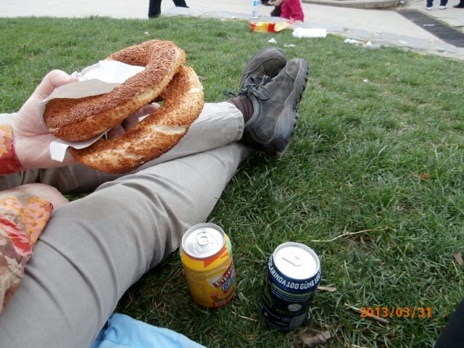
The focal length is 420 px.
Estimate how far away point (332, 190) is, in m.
0.796
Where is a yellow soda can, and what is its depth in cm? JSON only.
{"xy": [208, 264], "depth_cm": 54.0}
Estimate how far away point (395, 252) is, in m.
0.663
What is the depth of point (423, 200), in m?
0.762
